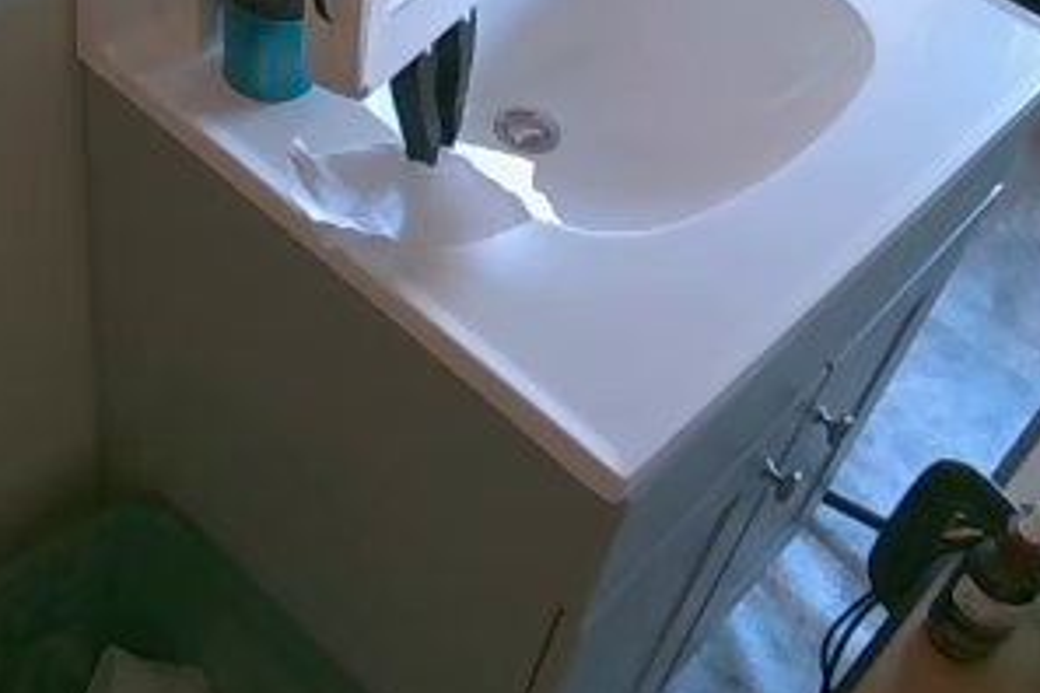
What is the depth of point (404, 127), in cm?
83.4
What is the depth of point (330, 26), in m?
0.71
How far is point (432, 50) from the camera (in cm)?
79.2
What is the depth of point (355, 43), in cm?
70.7
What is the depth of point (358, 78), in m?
0.72
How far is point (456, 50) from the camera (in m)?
0.82
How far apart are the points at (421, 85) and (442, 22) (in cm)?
4.1
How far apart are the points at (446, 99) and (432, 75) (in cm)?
4.4
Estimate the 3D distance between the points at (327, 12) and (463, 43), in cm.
14.0
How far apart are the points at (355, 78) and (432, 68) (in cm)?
9.1
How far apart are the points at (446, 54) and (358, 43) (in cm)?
12.4
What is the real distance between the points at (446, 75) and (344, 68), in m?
0.13
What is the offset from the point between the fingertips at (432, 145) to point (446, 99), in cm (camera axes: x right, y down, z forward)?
0.8, -2.7, -1.4
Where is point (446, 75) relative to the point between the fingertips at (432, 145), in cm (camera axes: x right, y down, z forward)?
0.8, -4.2, -2.4
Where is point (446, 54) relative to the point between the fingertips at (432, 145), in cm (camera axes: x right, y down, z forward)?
0.8, -5.4, -3.3
